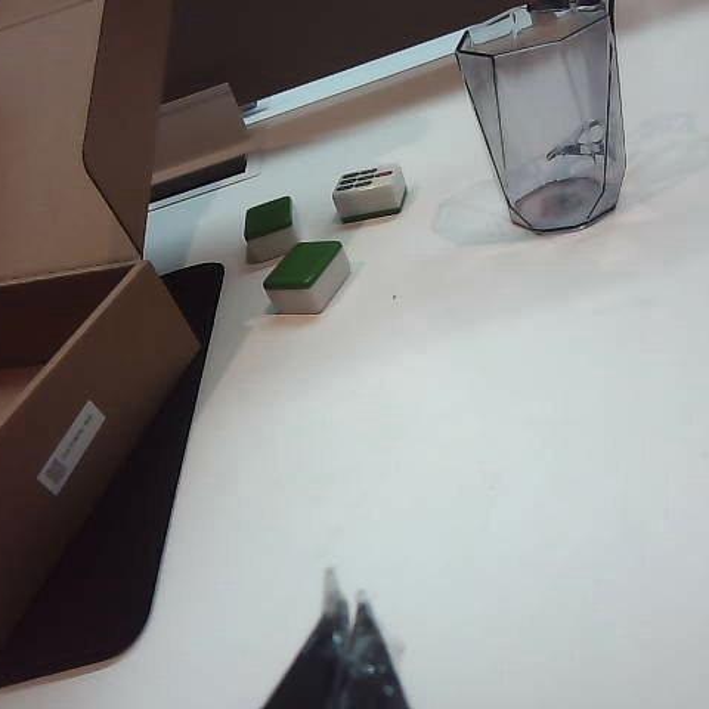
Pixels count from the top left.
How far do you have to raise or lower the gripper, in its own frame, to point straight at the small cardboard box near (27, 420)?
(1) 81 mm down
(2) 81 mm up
(1)
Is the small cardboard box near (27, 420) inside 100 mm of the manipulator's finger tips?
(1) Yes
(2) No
(2)
